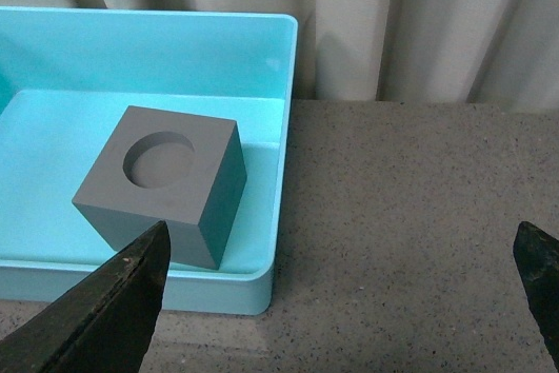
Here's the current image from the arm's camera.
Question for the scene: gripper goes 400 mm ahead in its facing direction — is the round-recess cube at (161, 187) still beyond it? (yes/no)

no

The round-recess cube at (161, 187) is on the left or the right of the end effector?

left

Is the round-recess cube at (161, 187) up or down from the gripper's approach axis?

down

